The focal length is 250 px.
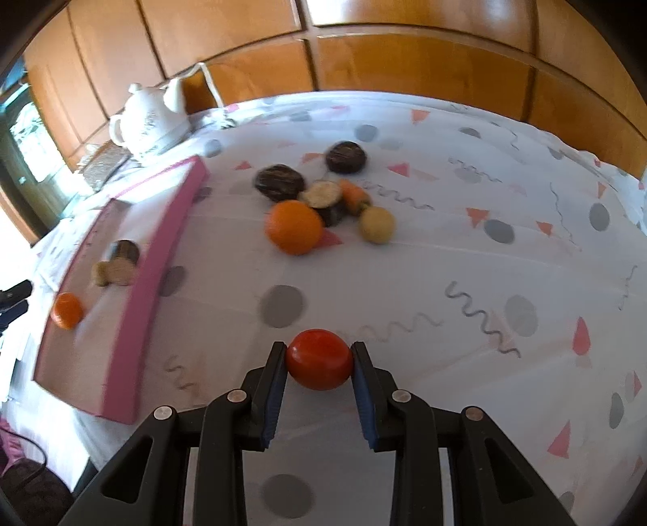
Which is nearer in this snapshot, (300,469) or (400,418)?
(400,418)

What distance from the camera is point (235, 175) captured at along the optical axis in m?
0.264

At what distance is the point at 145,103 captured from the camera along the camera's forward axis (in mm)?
309

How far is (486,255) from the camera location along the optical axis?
0.518 feet

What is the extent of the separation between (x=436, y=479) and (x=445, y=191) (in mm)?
232

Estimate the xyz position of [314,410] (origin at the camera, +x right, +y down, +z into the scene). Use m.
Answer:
(-0.002, 0.066, 0.117)

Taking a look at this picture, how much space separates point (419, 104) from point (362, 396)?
1.396ft

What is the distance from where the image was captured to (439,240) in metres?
0.172

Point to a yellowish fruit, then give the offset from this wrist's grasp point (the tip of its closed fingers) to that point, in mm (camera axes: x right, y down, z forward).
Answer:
[377,225], offset (40, -76, 37)

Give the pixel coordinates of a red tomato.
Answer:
[320, 358]

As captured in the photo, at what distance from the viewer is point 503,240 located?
162 millimetres

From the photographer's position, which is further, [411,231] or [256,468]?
[411,231]

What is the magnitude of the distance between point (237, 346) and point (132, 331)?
8.1 cm

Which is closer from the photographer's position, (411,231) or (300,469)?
(300,469)

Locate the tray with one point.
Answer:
[162, 259]

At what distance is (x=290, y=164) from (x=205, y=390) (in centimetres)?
24.1

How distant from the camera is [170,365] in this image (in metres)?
0.140

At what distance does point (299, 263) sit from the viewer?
0.177m

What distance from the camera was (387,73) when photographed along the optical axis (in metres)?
0.297

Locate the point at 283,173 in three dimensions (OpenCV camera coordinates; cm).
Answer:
(-3.2, -9.9, 21.0)
